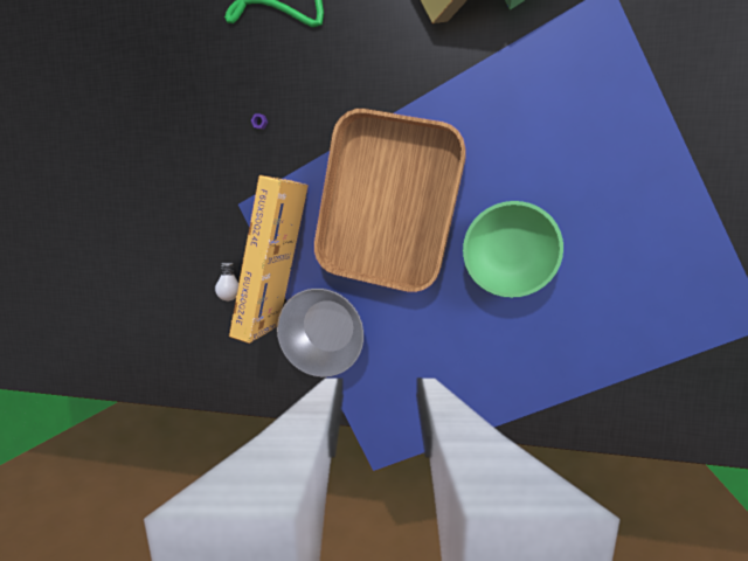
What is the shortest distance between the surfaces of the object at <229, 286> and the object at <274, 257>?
1 in.

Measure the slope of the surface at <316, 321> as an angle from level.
0°.

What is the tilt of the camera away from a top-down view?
15°.

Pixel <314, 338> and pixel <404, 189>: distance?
7 in.

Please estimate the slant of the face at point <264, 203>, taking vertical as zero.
90°.

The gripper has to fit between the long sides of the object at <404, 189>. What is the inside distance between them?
4 in.

